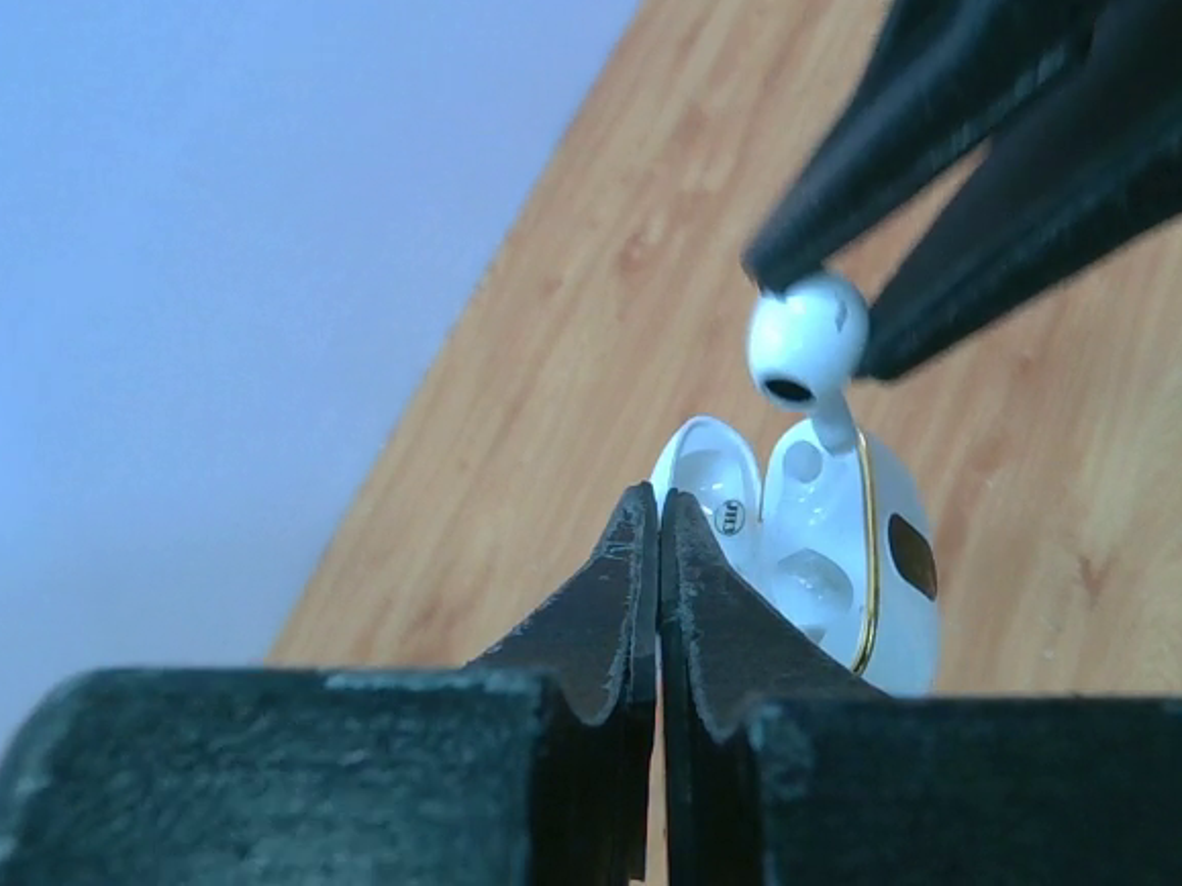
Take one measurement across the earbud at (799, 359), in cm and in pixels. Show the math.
Real size ≈ 1.4 cm
Endpoints: (748, 354), (855, 365)
Size in pixels = √((855 − 748)² + (365 − 354)²) = 108 px
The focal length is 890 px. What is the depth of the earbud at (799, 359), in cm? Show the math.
Depth = focal length × real size / size in pixels = 890 × 1.4 / 108 = 11.5 cm
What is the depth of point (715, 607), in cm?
9.4
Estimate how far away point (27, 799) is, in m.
0.032
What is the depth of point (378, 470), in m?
0.663
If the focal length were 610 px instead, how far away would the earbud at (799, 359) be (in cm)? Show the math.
Depth = focal length × real size / size in pixels = 610 × 1.4 / 108 = 7.9 cm
